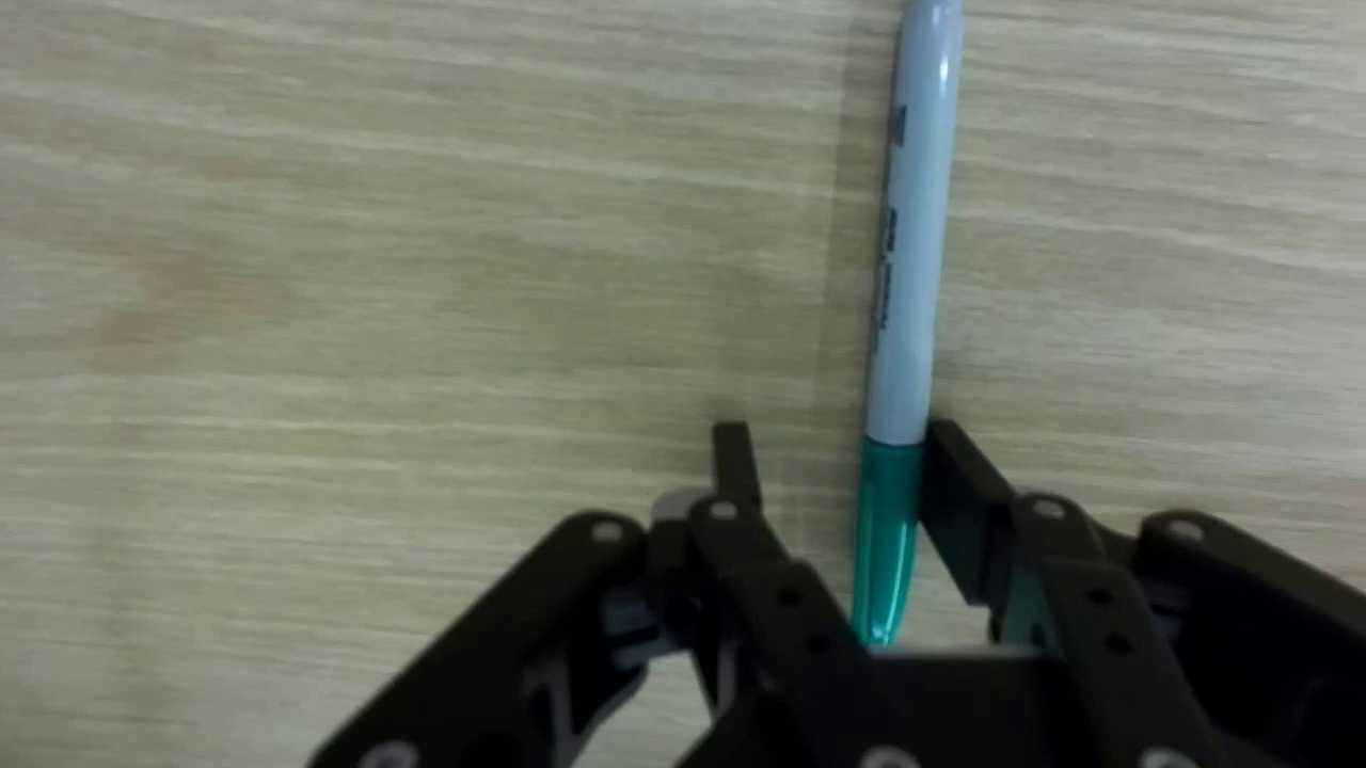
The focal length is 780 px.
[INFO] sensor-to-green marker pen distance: 14.2 centimeters.
